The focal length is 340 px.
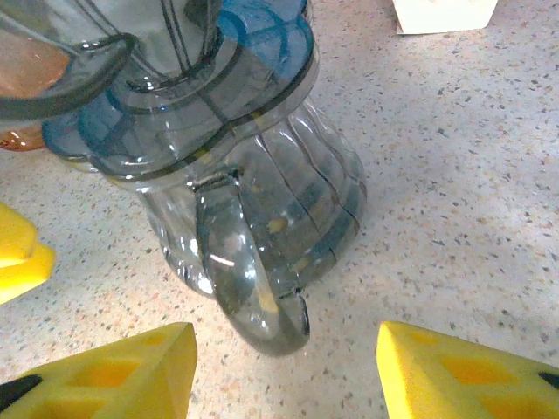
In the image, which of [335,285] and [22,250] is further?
[335,285]

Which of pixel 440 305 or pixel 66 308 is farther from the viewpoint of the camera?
pixel 66 308

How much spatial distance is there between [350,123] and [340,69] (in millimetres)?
54

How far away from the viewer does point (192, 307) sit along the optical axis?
177 millimetres

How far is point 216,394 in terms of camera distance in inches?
5.95

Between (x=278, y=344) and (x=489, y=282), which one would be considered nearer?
(x=278, y=344)

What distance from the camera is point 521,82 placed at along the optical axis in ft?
0.625

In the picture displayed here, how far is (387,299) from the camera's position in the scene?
15.2 centimetres

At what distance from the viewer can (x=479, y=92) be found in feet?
0.639

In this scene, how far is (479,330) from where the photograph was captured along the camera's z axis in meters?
0.136

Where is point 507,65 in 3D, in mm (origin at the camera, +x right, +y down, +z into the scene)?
(134, -87, 200)

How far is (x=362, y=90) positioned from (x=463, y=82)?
0.194ft

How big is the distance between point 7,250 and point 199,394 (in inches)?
3.83

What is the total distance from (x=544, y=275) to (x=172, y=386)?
147 millimetres

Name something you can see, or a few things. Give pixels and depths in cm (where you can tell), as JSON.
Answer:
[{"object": "bluish dripper", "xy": [183, 106], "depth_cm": 9.3}, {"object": "ribbed glass carafe", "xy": [288, 202]}]

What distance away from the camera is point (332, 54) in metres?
0.250

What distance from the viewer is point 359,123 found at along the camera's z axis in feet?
0.685

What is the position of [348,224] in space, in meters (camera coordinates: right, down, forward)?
(0.030, 0.005, 0.151)
